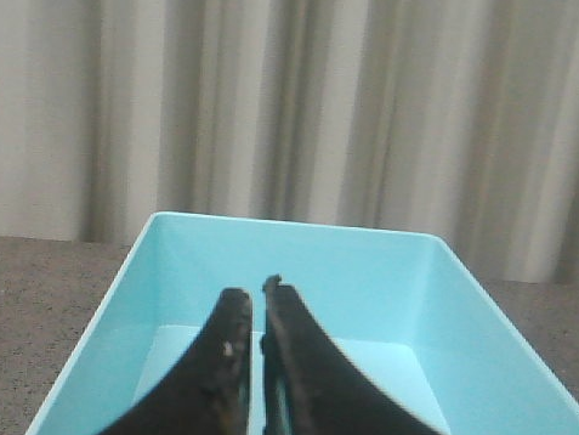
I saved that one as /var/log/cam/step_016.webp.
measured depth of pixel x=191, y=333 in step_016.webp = 50 centimeters
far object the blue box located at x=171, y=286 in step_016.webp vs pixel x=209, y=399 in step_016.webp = The blue box located at x=171, y=286 in step_016.webp
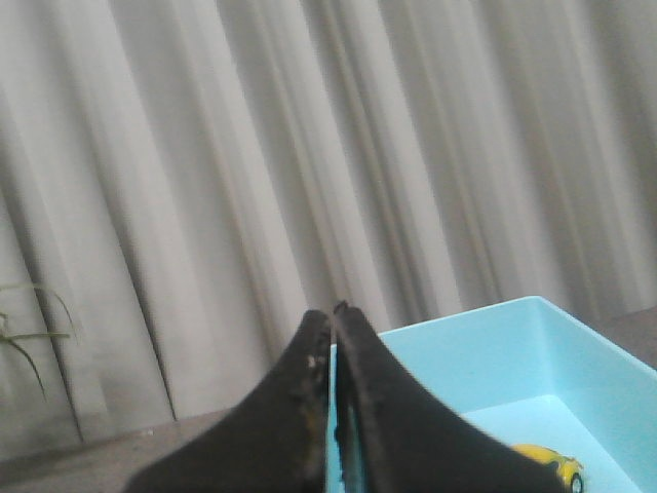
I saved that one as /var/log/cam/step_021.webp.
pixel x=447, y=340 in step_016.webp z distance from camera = 45 centimeters
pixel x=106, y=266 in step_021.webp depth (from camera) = 72 centimeters
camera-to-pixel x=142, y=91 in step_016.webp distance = 64 centimeters
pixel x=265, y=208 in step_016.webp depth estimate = 70 centimeters
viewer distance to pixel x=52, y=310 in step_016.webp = 53 centimeters
